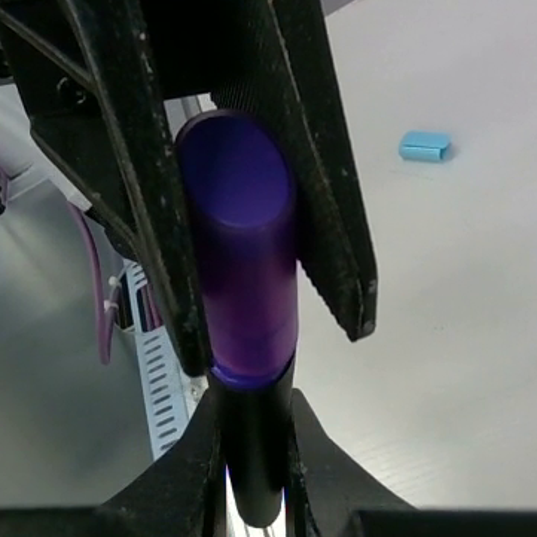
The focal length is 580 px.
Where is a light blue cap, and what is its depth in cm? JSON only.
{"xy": [418, 145], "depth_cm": 50.4}
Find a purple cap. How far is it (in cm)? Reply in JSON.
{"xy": [235, 171], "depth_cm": 7.0}
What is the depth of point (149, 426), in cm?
50.9
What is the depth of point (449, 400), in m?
0.41
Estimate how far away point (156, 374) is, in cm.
53.1
